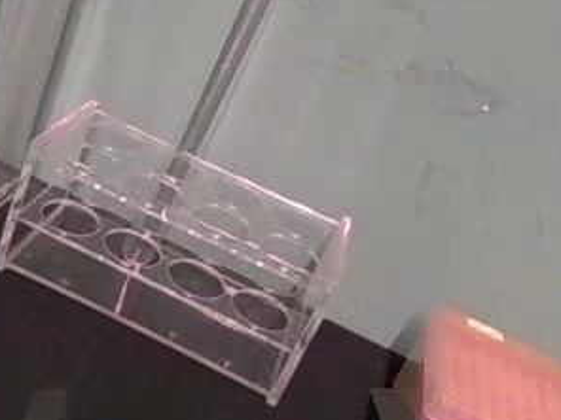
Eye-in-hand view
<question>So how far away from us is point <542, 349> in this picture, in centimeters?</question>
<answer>approximately 43.2 cm</answer>
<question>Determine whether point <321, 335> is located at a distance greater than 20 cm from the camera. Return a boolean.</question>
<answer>true</answer>
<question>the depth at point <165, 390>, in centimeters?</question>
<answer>approximately 34.0 cm</answer>
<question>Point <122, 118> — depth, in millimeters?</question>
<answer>approximately 417 mm</answer>
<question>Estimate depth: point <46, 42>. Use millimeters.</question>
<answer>approximately 359 mm</answer>
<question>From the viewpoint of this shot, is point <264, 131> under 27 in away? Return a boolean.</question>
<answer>true</answer>
